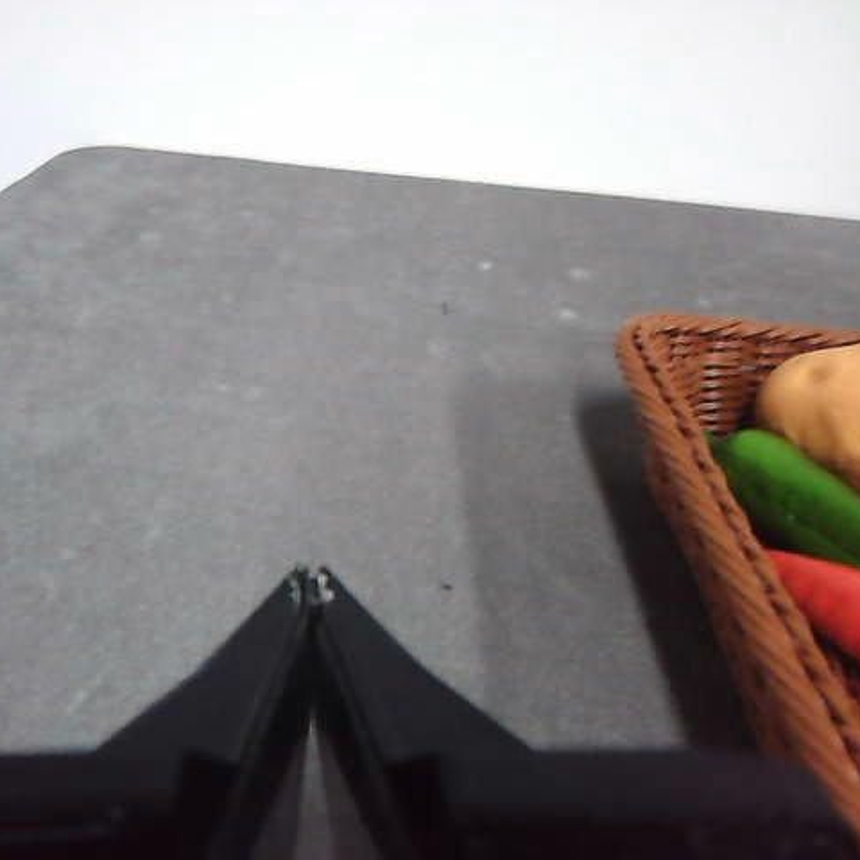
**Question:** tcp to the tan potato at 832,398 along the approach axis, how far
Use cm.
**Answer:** About 20.5 cm

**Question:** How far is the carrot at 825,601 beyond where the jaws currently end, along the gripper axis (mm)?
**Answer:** About 132 mm

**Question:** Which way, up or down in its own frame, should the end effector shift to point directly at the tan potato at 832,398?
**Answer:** Down

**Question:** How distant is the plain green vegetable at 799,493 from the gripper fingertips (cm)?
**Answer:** About 26.2 cm

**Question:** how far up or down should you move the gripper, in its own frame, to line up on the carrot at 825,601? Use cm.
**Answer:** 7.9 cm down

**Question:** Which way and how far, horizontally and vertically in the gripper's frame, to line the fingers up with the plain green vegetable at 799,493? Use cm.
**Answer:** 18.4 cm right, 6.0 cm down

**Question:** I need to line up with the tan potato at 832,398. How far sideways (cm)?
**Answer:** 20.7 cm right

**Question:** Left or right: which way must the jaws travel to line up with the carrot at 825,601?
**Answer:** Right

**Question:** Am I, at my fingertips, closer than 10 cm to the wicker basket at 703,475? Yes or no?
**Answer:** No

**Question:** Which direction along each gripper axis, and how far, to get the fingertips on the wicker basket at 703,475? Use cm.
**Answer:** 12.7 cm right, 3.6 cm down, 13.9 cm forward

